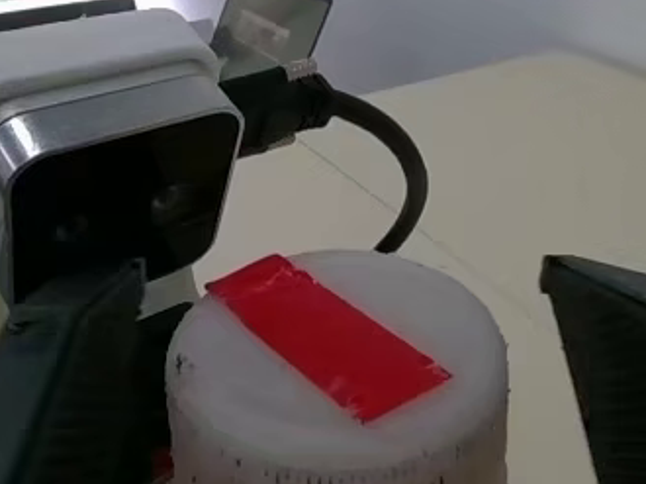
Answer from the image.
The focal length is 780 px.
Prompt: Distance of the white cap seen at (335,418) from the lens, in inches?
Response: 3.2 in

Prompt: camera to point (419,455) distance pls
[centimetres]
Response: 7.9 cm

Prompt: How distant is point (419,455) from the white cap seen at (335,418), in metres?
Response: 0.009 m

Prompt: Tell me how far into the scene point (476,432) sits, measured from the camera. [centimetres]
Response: 8.3 cm

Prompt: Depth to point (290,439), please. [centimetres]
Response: 7.9 cm

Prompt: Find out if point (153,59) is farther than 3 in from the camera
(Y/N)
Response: Y

